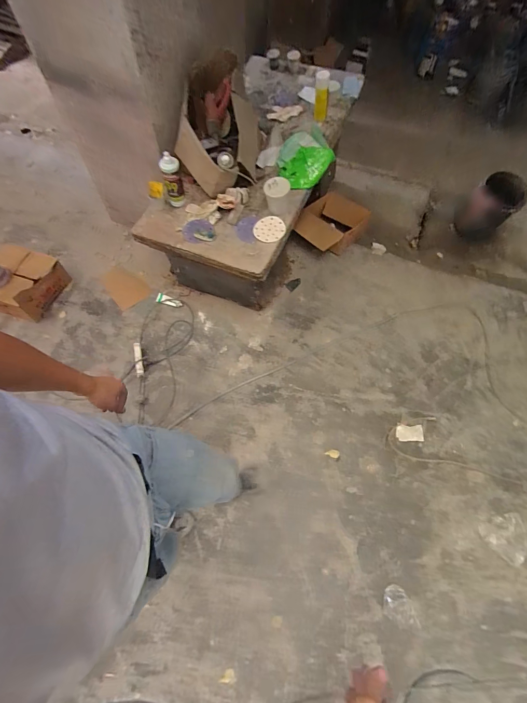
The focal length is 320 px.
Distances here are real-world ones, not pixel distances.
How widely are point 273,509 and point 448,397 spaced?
1.014 metres

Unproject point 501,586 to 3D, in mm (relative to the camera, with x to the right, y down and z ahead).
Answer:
(915, 903, 1231)

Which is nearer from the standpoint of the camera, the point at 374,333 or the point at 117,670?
the point at 117,670

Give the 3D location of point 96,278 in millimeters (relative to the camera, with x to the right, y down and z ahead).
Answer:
(-946, -413, 1814)

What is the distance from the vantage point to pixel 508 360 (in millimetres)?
1670

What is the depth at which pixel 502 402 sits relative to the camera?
1.599 meters

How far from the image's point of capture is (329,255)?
197.7cm

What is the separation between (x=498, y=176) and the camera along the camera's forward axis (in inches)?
80.66

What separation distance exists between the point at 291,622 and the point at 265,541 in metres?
0.278

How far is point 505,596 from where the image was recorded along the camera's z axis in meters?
1.219

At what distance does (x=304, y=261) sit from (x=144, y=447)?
157.9cm

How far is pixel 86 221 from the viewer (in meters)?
1.921

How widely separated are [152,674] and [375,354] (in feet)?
5.162

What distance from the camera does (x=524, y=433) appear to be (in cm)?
153.5

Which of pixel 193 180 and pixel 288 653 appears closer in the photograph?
pixel 288 653

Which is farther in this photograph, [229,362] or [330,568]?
[229,362]

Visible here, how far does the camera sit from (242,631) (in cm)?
115.8

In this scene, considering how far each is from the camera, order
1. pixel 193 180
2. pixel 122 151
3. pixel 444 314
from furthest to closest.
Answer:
pixel 444 314
pixel 193 180
pixel 122 151

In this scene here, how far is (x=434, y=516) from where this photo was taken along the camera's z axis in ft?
4.437

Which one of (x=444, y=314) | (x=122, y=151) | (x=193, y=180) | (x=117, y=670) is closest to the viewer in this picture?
(x=117, y=670)

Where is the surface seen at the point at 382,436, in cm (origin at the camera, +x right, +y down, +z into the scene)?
(55.3, 39.8, 149.2)

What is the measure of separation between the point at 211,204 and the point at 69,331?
3.173ft

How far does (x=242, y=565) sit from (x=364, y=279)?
160.4 cm
